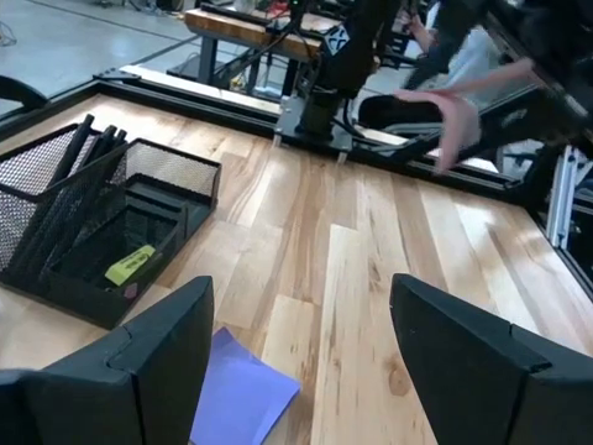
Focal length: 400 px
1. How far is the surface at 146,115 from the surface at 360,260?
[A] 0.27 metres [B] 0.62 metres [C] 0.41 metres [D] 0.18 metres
C
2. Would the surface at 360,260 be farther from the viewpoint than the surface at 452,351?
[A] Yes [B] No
A
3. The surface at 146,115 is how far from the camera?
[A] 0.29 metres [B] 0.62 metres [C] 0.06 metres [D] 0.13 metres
B
